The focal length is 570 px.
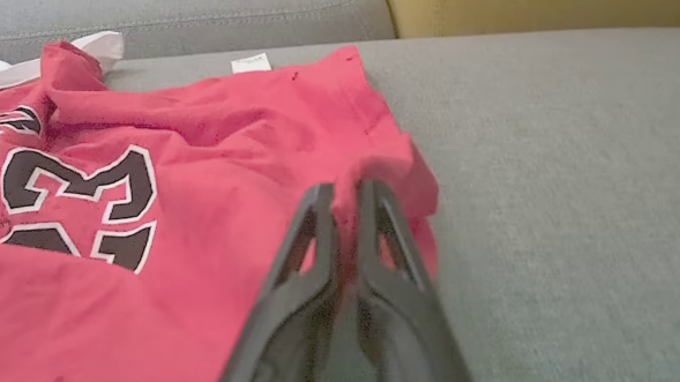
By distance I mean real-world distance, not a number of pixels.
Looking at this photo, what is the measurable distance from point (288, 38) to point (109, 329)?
44.4cm

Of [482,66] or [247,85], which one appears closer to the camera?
[247,85]

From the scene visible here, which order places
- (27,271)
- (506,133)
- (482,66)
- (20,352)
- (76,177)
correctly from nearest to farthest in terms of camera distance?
(20,352)
(27,271)
(76,177)
(506,133)
(482,66)

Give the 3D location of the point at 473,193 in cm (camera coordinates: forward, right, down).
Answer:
(27.4, 6.4, 0.1)

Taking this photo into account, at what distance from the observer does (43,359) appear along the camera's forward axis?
0.634ft

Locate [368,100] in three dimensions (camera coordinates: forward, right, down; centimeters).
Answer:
(28.7, 1.5, -4.6)

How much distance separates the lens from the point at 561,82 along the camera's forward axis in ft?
1.18

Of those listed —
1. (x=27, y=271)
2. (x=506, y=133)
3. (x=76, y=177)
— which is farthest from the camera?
(x=506, y=133)

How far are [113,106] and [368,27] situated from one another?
14.75 inches

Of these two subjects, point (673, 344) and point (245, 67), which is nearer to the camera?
point (673, 344)

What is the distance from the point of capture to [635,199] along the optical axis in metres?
0.27

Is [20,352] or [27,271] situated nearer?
[20,352]

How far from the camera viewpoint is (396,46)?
1.385 feet

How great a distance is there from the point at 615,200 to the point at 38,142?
28.5cm

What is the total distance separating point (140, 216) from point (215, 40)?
1.237 feet

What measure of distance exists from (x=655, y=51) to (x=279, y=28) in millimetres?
349

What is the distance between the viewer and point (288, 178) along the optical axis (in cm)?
24.4

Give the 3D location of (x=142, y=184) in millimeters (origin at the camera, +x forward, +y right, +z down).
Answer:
(264, -91, -3)

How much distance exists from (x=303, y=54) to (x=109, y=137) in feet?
0.57

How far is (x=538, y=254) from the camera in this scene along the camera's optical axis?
244 mm

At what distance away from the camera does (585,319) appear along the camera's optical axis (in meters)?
0.22

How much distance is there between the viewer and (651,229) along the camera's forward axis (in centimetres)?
25.3

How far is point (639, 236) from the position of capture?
0.25 meters
